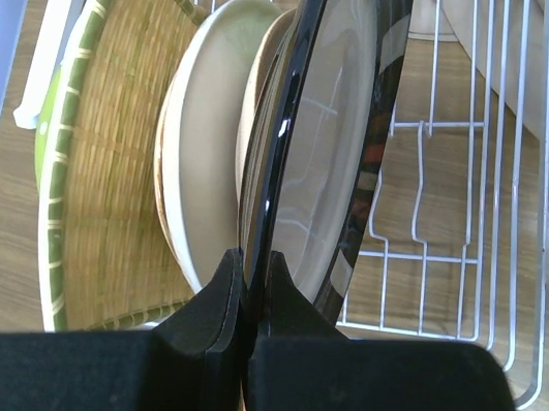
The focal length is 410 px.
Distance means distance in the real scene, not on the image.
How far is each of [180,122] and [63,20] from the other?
1.229 ft

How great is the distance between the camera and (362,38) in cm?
20.3

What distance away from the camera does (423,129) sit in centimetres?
35.7

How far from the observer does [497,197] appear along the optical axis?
1.098 ft

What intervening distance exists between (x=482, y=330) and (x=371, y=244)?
0.377 ft

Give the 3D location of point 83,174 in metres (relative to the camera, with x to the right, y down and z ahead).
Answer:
(-0.094, -0.015, 0.197)

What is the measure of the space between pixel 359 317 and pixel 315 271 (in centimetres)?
15.8

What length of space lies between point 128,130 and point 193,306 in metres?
0.163

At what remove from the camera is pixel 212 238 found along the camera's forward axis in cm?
20.1

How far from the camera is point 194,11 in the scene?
0.270 m

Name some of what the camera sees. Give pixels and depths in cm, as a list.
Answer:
- dark-rimmed beige plate (339, 134): 22.0 cm
- cream plate (205, 155): 19.2 cm

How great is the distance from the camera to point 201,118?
190 mm

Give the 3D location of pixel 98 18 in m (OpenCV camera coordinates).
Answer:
(-0.080, -0.085, 0.183)

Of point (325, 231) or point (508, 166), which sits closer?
point (325, 231)

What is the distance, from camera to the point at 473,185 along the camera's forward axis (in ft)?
1.126

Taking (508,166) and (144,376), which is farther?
(508,166)

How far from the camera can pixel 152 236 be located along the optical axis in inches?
10.44
